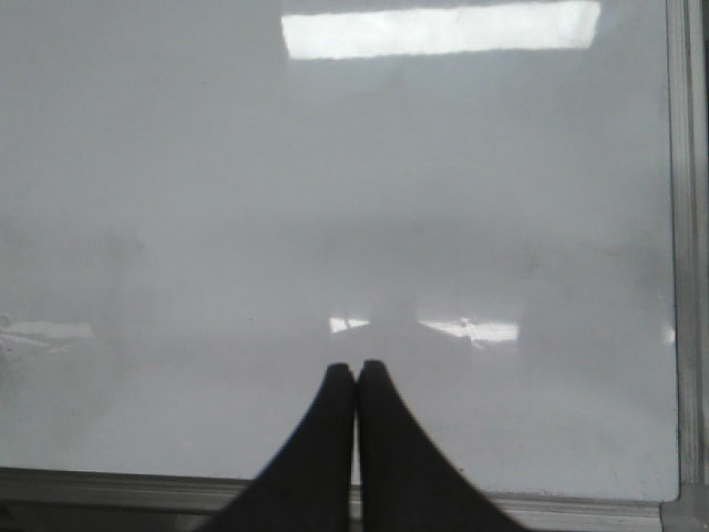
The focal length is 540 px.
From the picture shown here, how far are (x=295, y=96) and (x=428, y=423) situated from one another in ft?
0.68

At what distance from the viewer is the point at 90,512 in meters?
0.34

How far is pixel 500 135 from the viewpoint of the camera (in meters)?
0.31

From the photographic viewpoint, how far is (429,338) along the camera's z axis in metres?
0.31

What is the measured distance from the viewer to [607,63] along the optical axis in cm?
31.1

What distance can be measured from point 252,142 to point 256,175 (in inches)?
0.79

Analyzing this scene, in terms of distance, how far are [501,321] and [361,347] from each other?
81mm

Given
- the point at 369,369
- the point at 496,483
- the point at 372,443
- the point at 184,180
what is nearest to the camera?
the point at 372,443

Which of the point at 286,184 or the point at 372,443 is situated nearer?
the point at 372,443

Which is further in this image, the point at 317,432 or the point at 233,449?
the point at 233,449

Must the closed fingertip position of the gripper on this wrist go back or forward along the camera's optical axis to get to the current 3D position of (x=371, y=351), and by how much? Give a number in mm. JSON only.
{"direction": "forward", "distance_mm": 198}

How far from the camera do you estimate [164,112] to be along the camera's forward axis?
33.0 centimetres

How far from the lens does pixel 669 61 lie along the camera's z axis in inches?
12.10

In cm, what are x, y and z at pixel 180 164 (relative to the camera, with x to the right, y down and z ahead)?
(-10.8, -5.4, 32.8)

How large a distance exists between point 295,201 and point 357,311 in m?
0.07

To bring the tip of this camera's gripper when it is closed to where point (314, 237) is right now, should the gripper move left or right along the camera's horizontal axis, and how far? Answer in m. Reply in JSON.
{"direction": "left", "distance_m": 0.027}

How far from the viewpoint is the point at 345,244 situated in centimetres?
31.9

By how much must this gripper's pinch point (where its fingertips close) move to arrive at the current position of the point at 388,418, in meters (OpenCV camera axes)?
(0.004, -0.005, -0.029)

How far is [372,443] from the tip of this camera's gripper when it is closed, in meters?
0.04

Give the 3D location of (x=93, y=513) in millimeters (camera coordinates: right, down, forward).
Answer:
(-164, 160, 338)

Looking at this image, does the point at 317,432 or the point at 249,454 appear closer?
the point at 317,432

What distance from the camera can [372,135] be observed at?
32.0cm

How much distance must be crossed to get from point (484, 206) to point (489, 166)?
23 mm

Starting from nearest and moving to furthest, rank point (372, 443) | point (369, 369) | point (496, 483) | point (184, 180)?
point (372, 443) → point (369, 369) → point (496, 483) → point (184, 180)

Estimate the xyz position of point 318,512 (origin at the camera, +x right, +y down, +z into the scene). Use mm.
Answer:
(-5, 30, 64)

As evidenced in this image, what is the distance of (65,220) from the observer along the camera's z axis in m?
0.33

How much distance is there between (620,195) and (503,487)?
0.18 m
